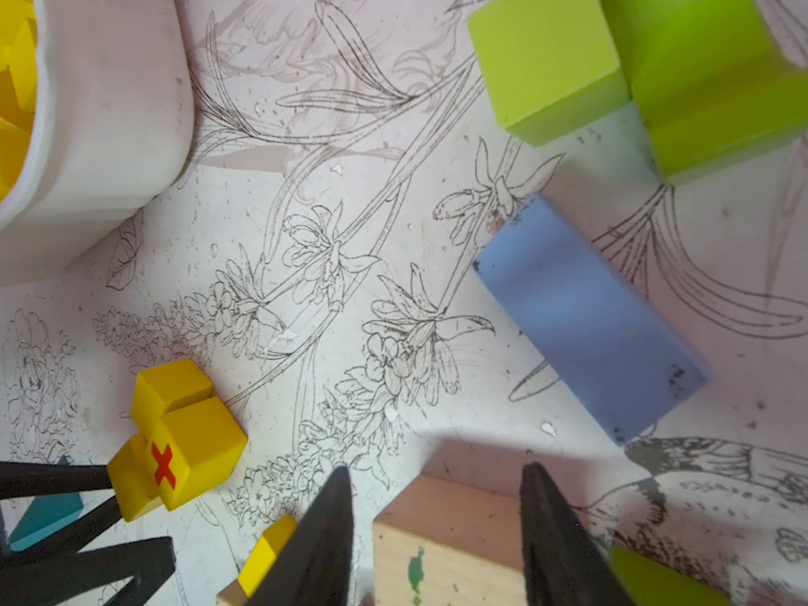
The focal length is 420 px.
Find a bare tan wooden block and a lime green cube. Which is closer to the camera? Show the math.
Bare tan wooden block: at (447, 530), depth: about 12.4 cm
Lime green cube: at (547, 55), depth: about 9.8 cm
Compare the depths: 9.8 < 12.4
Answer: lime green cube
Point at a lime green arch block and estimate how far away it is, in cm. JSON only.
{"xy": [726, 99], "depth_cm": 8.4}
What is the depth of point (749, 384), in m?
0.107
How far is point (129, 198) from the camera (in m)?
0.199
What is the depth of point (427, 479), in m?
0.151
